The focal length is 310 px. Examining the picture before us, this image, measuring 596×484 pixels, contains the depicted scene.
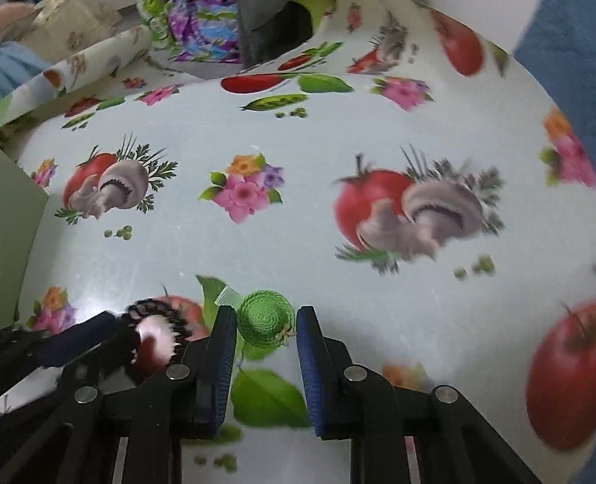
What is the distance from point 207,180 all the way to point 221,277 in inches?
3.00

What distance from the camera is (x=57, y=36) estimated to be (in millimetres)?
407

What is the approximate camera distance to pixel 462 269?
156 millimetres

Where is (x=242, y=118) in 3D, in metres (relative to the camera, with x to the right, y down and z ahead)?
(-0.045, -0.104, 0.236)

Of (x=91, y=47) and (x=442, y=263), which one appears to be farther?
(x=91, y=47)

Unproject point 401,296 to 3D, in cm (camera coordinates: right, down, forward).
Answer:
(6.0, 3.1, 16.6)

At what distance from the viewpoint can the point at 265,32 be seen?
21.84 inches

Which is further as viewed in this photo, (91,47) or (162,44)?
(162,44)

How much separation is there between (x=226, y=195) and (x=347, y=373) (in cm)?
15.8

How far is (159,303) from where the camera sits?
0.17 meters

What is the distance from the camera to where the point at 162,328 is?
16.8 centimetres

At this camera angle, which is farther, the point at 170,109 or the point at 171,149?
the point at 170,109

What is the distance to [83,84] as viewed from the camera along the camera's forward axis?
0.37m

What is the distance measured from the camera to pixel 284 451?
0.455ft

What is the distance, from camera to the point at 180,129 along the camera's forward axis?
238 millimetres

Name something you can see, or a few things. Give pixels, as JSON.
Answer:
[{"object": "bracelet", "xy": [166, 314]}, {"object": "small round green thread-wound ornament", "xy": [263, 330]}]

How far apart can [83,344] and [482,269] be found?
0.23 meters

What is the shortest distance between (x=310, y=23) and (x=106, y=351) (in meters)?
0.67
